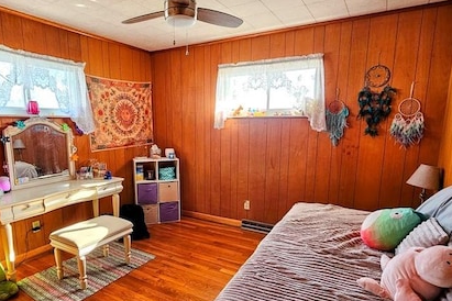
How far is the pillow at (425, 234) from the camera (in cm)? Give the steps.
Endpoints: (395, 248), (449, 237)
Physical size ≈ 30.6 cm
Apparent size = √((449 - 395)² + (248 - 237)²) = 55 px
Focal length ≈ 290 px
Distance from the camera = focal length × physical size / apparent size = 290 × 30.6 / 55 = 161.3 cm
